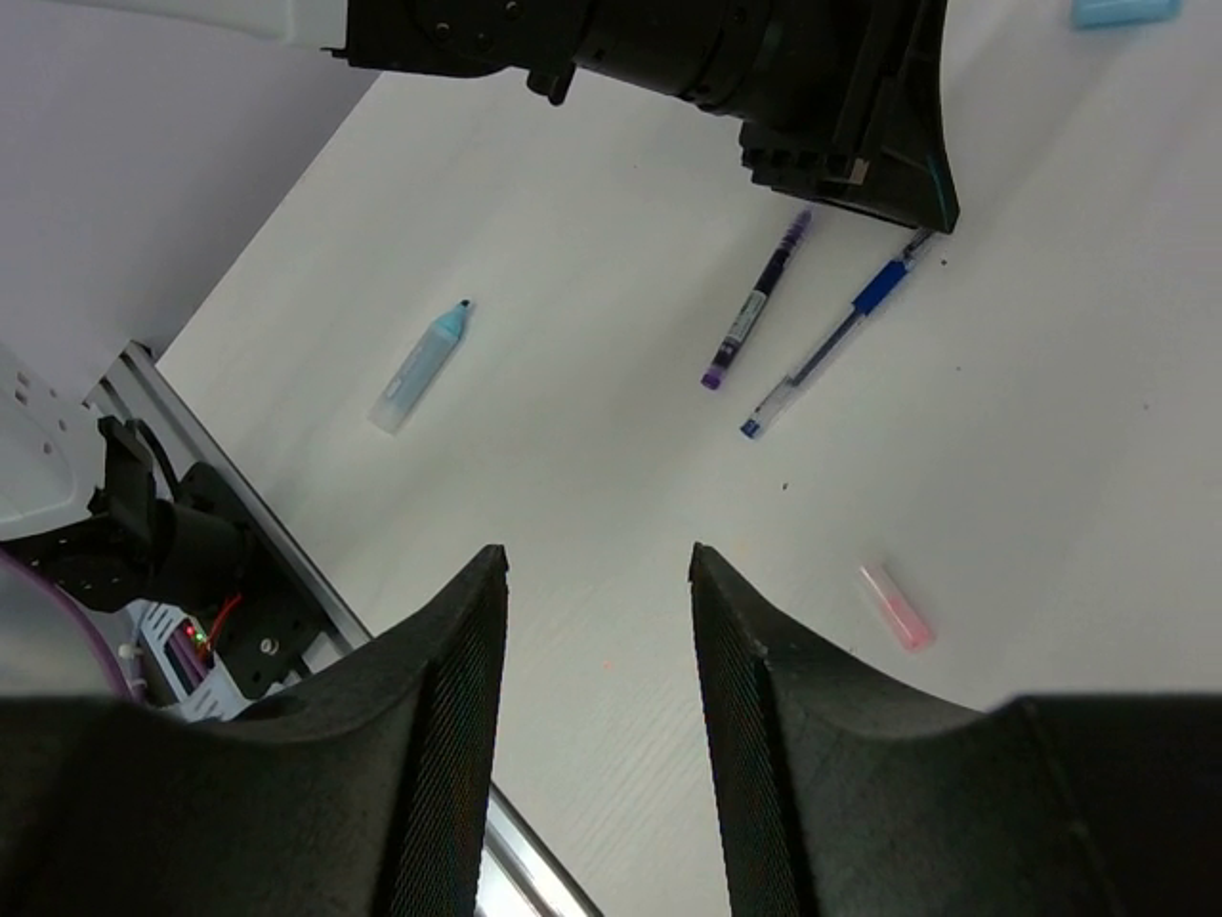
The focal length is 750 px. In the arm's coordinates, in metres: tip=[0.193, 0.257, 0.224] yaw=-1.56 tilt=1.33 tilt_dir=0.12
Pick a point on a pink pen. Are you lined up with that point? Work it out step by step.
Pink pen: pixel (913, 635)
Where the gripper would land if lowered straight down: (814, 694)
Gap right in the image ≈ 0.045 m
Gap up in the image ≈ 0.022 m
Image right, in the arm's axes = (cos(yaw), sin(yaw)) = (cos(-1.56), sin(-1.56)) = (0.011, -1.000)
Image up, in the arm's axes = (-sin(yaw), cos(yaw)) = (1.000, 0.011)
Move = gap right × image right + gap up × image up = 0.045 × (0.011, -1.000) + 0.022 × (1.000, 0.011) = (0.022, -0.045) m
New position = tip + move = (0.193, 0.257) + (0.022, -0.045) = (0.215, 0.212) m
Distance to move = √(0.022² + (-0.045)²) = 0.050 m
Lined up (within 0.02 m)? 0.050 ≥ 0.02, so no
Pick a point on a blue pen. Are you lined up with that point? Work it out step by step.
Blue pen: pixel (881, 287)
Where the gripper would land if lowered straight down: (814, 694)
Gap right in the image ≈ 0.060 m
Gap up in the image ≈ 0.192 m
Image right, in the arm's axes = (cos(yaw), sin(yaw)) = (cos(-1.56), sin(-1.56)) = (0.011, -1.000)
Image up, in the arm's axes = (-sin(yaw), cos(yaw)) = (1.000, 0.011)
Move = gap right × image right + gap up × image up = 0.060 × (0.011, -1.000) + 0.192 × (1.000, 0.011) = (0.193, -0.058) m
New position = tip + move = (0.193, 0.257) + (0.193, -0.058) = (0.386, 0.199) m
Distance to move = √(0.193² + (-0.058)²) = 0.202 m
Lined up (within 0.02 m)? 0.202 ≥ 0.02, so no
